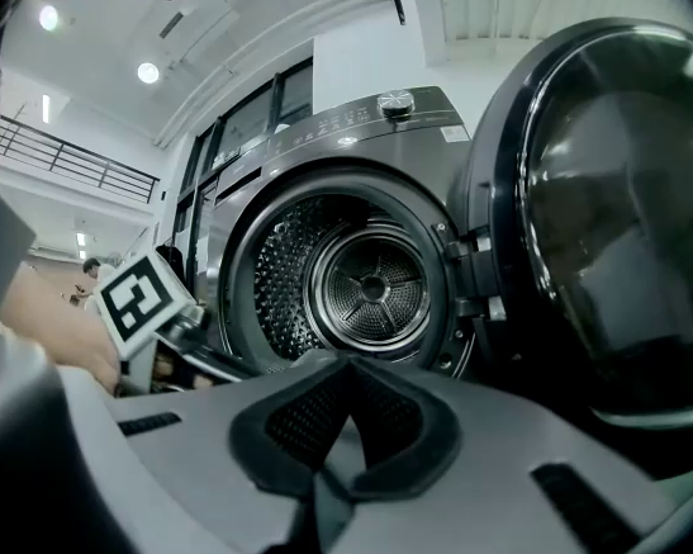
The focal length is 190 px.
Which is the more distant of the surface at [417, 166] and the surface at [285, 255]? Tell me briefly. Looks like the surface at [285, 255].
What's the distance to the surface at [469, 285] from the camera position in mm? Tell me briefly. Close to 184 mm.
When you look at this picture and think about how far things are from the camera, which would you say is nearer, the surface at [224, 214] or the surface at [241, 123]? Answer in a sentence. It's the surface at [224, 214].
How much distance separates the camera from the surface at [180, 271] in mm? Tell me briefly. Maybe 2424 mm.
